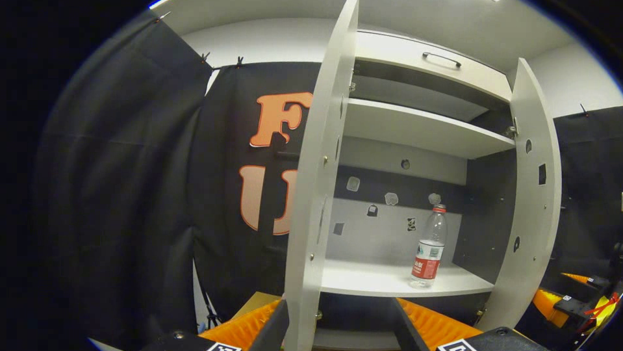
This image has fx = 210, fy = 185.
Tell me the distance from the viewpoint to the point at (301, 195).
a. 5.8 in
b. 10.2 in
a
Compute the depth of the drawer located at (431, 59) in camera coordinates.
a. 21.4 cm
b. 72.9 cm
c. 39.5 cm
c
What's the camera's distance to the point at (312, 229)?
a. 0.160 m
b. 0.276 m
a
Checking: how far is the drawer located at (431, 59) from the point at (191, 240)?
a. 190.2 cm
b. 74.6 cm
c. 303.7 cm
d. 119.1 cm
d
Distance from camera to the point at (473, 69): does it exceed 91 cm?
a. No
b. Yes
a
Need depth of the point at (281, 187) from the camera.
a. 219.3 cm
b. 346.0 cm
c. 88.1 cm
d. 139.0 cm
c
